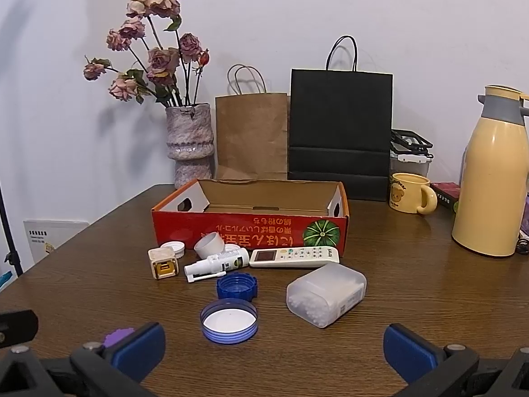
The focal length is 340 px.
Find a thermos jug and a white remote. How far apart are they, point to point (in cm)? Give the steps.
Thermos jug: pixel (494, 178), depth ≈ 48.2 cm
White remote: pixel (295, 257), depth ≈ 49.7 cm
Gap across the image ≈ 37.2 cm
Depth gap = 49.7 - 48.2 = 1.5 cm
Straight-line distance = sqrt(gap across the image^2 + depth gap^2) = sqrt(37.2^2 + 1.5^2) = 37.2 cm
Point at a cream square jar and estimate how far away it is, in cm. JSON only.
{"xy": [162, 266], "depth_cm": 47.0}
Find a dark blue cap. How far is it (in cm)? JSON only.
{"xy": [236, 286], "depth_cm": 44.4}
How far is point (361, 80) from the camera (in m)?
0.714
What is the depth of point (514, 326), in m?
0.352
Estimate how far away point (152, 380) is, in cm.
29.8
